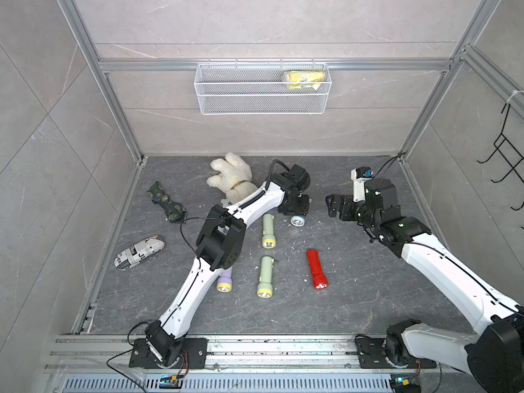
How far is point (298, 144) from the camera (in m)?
1.236
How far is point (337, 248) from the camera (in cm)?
95.5
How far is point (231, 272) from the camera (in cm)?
87.5
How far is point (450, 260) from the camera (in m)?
0.501
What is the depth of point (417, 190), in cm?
117.1
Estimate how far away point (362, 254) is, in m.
0.940
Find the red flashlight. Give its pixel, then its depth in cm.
(320, 279), 85.0 cm
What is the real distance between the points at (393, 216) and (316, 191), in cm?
49.2
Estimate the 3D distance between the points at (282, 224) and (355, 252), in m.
0.265
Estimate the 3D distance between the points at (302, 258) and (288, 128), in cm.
52.7
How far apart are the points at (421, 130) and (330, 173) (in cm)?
40.7
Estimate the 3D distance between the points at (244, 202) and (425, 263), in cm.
39.2
